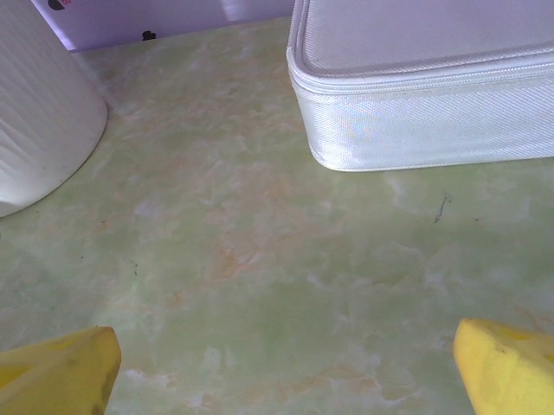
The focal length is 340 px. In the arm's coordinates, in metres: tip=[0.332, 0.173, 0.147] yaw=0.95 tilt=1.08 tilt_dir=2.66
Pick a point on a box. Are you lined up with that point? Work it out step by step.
Box: at (424, 96)
Spot straight below the gripper: (344, 396)
Error right in the picture ≈ 0.079 m
Error up in the picture ≈ 0.151 m
Picture right, in the arm's axes = (cos(yaw), sin(yaw)) = (cos(0.95), sin(0.95)) = (0.582, 0.813)
Picture up, in the arm's axes = (-sin(yaw), cos(yaw)) = (-0.813, 0.582)
Move = error right * picture right + error up * picture up = 0.079 * (0.582, 0.813) + 0.151 * (-0.813, 0.582) = (-0.077, 0.152) m
New position = tip + move = (0.332, 0.173) + (-0.077, 0.152) = (0.255, 0.325) m
Length of the move = sqrt((-0.077)^2 + 0.152^2) = 0.170 m
Lined up (within 0.02 m)? 0.170 >= 0.02, so no
